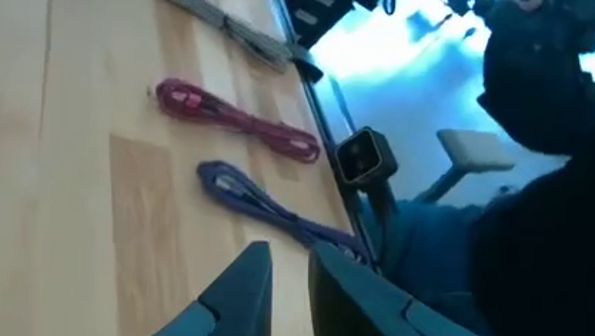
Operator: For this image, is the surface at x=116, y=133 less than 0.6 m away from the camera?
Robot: Yes
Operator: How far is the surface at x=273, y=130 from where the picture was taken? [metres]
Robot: Depth: 0.409 m.
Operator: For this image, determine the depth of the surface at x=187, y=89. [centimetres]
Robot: I'd say 34.8 cm.
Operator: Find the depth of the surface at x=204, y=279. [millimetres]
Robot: Approximately 285 mm.
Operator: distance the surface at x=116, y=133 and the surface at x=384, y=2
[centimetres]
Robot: Best guess: 68.4 cm.
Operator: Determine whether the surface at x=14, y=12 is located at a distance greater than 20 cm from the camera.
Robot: Yes
